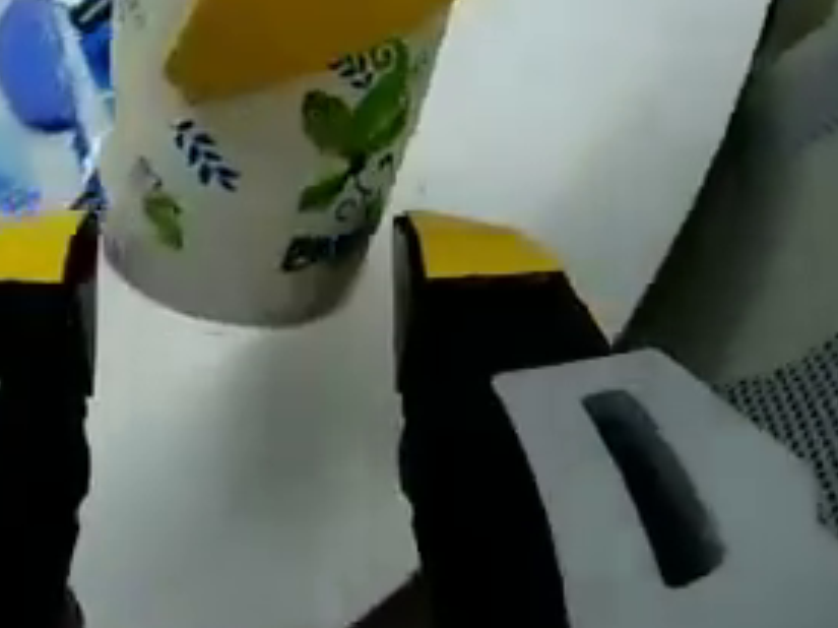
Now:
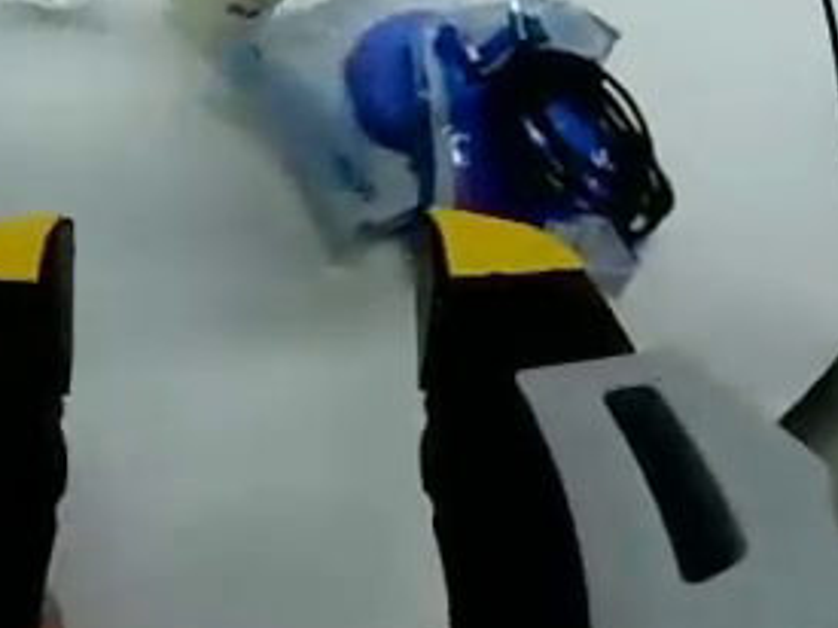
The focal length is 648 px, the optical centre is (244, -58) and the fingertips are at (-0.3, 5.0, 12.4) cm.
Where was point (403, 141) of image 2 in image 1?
[66, 120]
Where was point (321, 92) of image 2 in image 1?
out of view
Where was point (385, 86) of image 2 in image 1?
[31, 71]
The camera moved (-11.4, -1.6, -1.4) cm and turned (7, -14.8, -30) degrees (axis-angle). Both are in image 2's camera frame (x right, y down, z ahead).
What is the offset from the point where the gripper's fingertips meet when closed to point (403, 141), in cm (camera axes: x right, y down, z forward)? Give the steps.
Match in image 1: (66, 120)
Lens distortion: too large to triangulate
Depth ≈ 26.3 cm
Right of the camera ≈ 6.8 cm
Down from the camera ≈ 8.5 cm
From the fingertips = (right, down, depth) - fingertips = (6.8, 8.5, 26.3) - (-0.3, 5.0, 12.4) = (7.1, 3.5, 13.9) cm
Is that point where the fingertips would close? no
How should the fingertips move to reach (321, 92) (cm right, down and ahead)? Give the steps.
Match in image 1: out of view, so can't triangulate
Depth ≈ 27.9 cm
Right of the camera ≈ 3.4 cm
Down from the camera ≈ 6.6 cm
From the fingertips = (right, down, depth) - fingertips = (3.4, 6.6, 27.9) - (-0.3, 5.0, 12.4) = (3.7, 1.6, 15.5) cm
Is that point where the fingertips would close? no
